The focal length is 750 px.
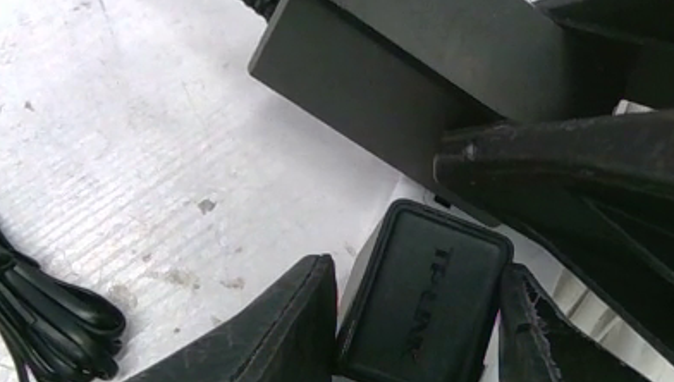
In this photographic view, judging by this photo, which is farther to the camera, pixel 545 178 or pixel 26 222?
pixel 26 222

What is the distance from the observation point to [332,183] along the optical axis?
0.219 meters

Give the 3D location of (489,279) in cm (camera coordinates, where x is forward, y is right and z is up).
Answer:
(13.7, 2.9, -1.7)

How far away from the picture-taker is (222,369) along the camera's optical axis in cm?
9.1

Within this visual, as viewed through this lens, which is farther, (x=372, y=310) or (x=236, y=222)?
(x=236, y=222)

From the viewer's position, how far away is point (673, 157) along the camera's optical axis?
0.333 ft

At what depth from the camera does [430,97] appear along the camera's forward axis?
149 millimetres

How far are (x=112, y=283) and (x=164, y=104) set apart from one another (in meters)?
0.050

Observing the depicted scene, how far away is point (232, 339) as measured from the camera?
0.103 metres

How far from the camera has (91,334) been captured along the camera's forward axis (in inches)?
7.36

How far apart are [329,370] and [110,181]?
101 mm

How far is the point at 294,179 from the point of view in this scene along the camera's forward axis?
0.710 feet

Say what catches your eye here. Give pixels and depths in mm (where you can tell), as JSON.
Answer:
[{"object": "small black adapter", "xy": [418, 310], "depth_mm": 135}, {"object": "coiled black cable", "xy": [0, 295]}]

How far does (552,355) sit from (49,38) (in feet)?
0.554

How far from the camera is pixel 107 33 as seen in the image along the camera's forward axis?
21.4 centimetres

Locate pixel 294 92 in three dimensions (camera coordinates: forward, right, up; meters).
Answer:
(0.174, -0.009, 0.023)

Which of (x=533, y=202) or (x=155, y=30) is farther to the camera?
(x=155, y=30)
